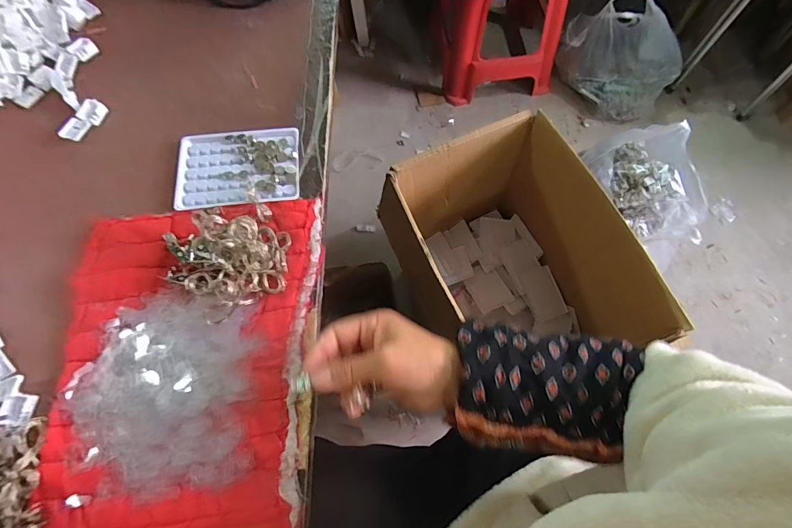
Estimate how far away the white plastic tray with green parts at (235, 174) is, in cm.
43.8
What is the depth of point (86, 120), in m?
0.442
